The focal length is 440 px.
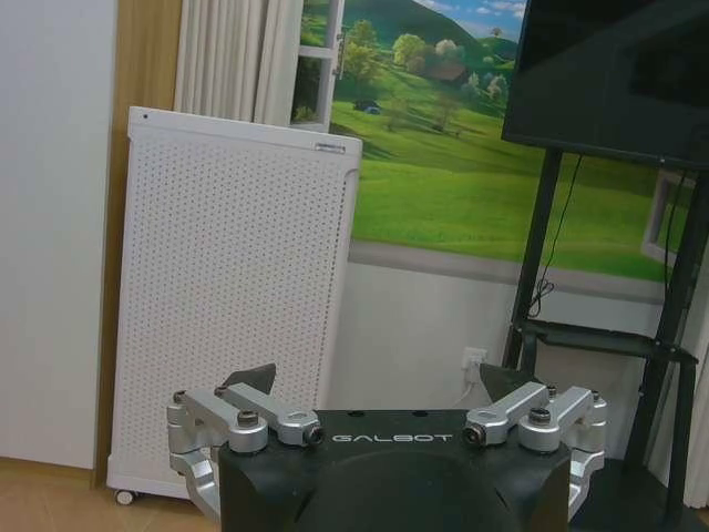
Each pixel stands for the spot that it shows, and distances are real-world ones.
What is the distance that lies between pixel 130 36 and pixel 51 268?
2.051ft

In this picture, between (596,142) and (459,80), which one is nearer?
(596,142)

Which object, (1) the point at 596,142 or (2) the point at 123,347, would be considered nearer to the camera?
(2) the point at 123,347

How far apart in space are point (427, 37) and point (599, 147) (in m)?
0.67

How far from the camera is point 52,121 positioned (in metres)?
1.05

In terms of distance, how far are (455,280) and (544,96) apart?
66.8cm

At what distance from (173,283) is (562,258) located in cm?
129.8

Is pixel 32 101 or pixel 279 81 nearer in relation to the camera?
pixel 32 101

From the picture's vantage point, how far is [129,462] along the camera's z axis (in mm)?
1171

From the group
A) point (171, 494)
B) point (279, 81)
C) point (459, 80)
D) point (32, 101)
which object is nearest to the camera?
point (32, 101)

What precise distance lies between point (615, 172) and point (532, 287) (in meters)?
0.52

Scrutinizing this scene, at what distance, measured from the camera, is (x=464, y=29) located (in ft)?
4.78

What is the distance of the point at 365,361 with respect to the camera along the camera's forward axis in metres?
1.66

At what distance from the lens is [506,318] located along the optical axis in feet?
5.29

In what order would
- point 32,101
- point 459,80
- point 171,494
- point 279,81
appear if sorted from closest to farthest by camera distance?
1. point 32,101
2. point 171,494
3. point 279,81
4. point 459,80

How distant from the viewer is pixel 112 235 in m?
1.12

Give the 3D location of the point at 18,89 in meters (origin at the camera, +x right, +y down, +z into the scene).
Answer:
(-0.816, -0.441, 1.044)

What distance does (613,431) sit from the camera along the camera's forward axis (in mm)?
1663

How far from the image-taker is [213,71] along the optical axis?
1.35 metres

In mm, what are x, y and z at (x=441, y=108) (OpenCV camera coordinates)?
(295, -565, 1499)

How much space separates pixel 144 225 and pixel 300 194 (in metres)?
0.39

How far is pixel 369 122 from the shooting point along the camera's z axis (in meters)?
1.52

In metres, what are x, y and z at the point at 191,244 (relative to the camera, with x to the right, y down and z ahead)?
(-0.406, -0.067, 1.070)
